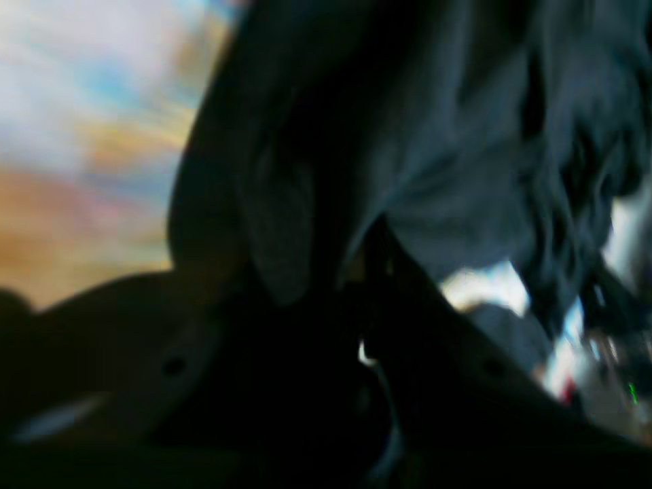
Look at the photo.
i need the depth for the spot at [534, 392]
2.3 inches.
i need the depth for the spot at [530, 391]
2.3 inches.
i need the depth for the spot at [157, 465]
1.5 inches.
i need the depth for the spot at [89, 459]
1.6 inches.
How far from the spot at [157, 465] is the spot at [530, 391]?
2.2 inches.
